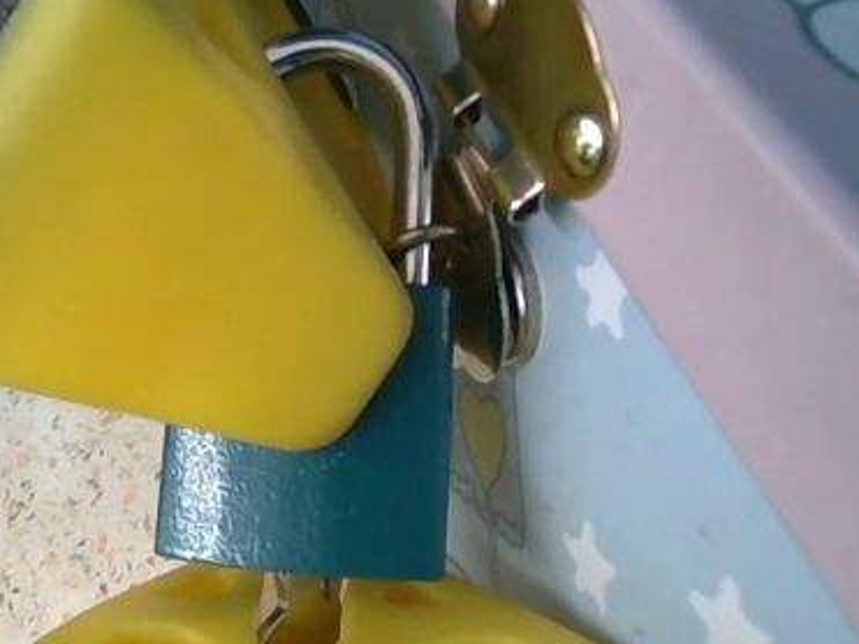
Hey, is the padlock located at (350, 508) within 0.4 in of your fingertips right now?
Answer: No
